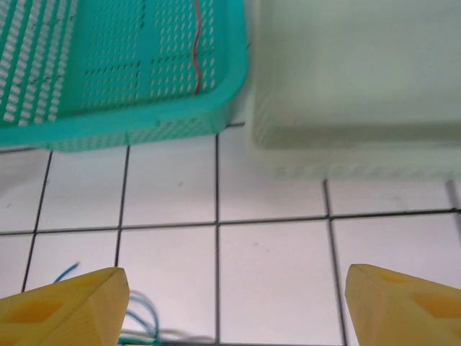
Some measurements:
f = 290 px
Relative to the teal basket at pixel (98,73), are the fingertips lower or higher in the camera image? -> lower
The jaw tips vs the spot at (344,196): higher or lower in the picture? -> lower
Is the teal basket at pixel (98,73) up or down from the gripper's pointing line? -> up
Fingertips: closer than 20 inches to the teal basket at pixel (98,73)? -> yes
